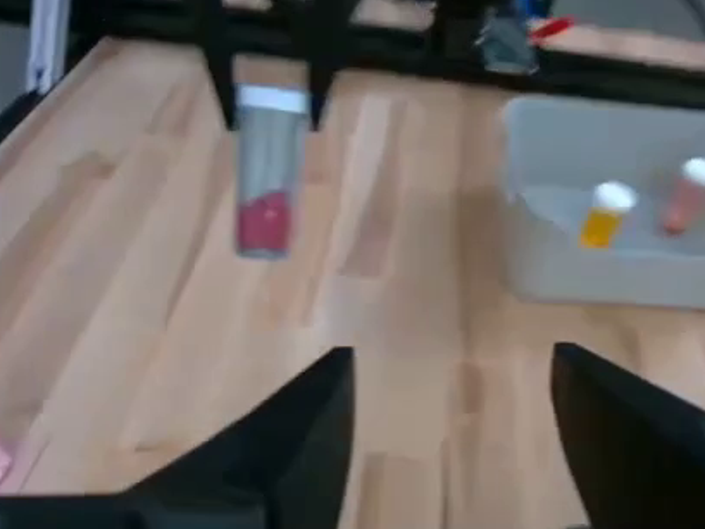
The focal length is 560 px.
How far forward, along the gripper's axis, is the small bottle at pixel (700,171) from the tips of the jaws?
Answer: Close to 31.6 centimetres.
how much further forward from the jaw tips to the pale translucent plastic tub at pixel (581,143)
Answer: 36.0 centimetres or so.
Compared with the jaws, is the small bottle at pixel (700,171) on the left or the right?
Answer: Right, judging by the image.
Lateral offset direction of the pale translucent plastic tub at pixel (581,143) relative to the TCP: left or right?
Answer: Right.
